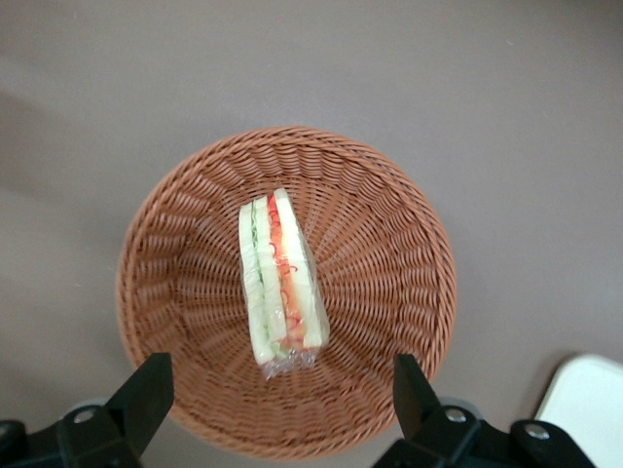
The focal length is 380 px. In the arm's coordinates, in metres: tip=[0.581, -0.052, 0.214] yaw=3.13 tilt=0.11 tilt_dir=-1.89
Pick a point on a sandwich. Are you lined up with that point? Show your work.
Sandwich: at (280, 283)
Going straight down, the gripper lands at: (291, 306)
Offset right in the image ≈ -0.007 m
Offset up in the image ≈ 0.015 m
Image right, in the arm's axes = (cos(yaw), sin(yaw)) = (cos(3.13), sin(3.13)) = (-1.000, 0.012)
Image up, in the arm's axes = (-sin(yaw), cos(yaw)) = (-0.012, -1.000)
Move = offset right × image right + offset up × image up = -0.007 × (-1.000, 0.012) + 0.015 × (-0.012, -1.000) = (0.007, -0.015) m
Goal = tip + move = (0.581, -0.052) + (0.007, -0.015) = (0.588, -0.067) m
Distance to move = √(0.007² + (-0.015)²) = 0.017 m
Lined up (within 0.02 m)? 0.017 < 0.02, so yes
